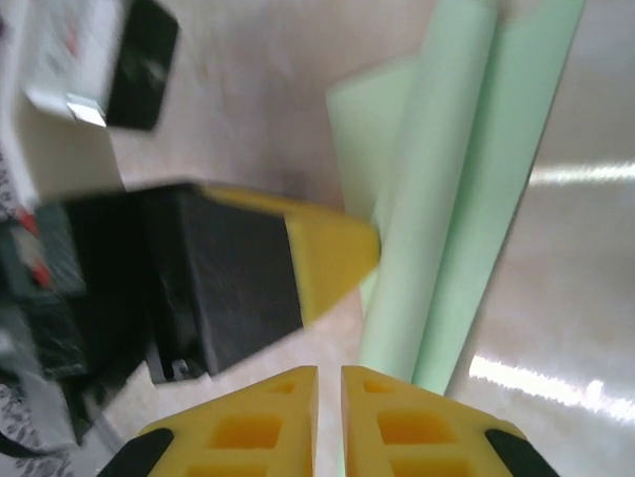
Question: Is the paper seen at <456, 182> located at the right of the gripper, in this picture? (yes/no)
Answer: Yes.

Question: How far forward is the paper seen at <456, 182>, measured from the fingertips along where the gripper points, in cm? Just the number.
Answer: 4.9

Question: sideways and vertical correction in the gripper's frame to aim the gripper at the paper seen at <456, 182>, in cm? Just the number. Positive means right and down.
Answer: 3.8, -3.1

